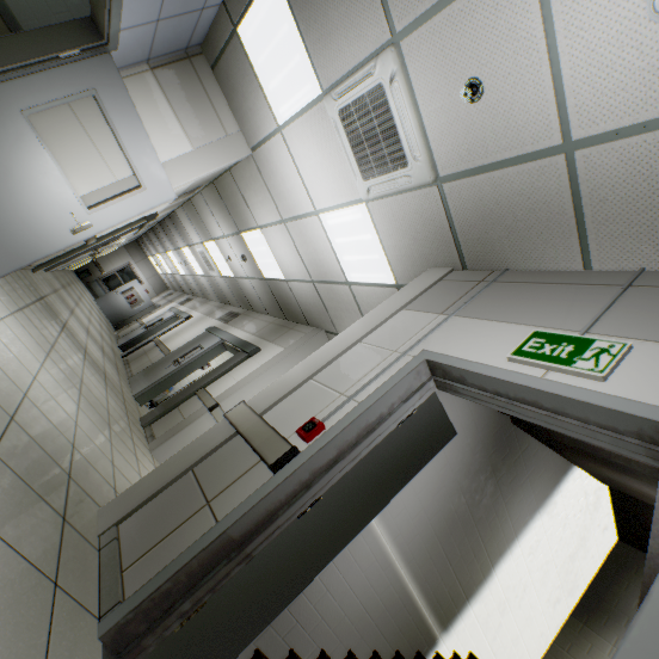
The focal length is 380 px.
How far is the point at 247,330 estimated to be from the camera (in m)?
8.69

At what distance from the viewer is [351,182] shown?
12.9 ft

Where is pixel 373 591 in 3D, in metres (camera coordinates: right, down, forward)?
(0.42, 2.50, 3.59)

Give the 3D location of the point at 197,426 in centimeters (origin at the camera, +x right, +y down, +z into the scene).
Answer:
(-201, 149, 583)

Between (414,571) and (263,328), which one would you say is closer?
(414,571)

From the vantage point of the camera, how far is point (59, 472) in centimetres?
234

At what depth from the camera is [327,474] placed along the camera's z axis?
6.83ft

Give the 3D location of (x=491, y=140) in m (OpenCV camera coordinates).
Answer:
(1.08, -1.26, 2.55)

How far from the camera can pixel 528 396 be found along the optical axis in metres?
1.85

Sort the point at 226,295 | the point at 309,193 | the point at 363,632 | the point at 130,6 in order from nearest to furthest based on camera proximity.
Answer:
the point at 130,6
the point at 363,632
the point at 309,193
the point at 226,295

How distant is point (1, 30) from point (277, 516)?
5194 millimetres

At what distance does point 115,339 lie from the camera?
13.8m

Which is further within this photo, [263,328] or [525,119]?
[263,328]

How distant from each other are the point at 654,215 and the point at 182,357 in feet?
28.2

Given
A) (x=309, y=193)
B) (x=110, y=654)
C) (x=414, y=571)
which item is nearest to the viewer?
(x=110, y=654)

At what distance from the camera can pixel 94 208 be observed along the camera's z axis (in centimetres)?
413

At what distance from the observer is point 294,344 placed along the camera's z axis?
6729 mm

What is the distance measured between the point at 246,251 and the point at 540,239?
593 cm

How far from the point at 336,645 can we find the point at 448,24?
492 centimetres

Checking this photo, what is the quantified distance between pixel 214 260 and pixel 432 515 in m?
8.23

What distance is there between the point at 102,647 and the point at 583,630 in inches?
280

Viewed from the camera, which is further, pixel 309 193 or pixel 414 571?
pixel 309 193

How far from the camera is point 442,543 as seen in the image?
13.3 ft
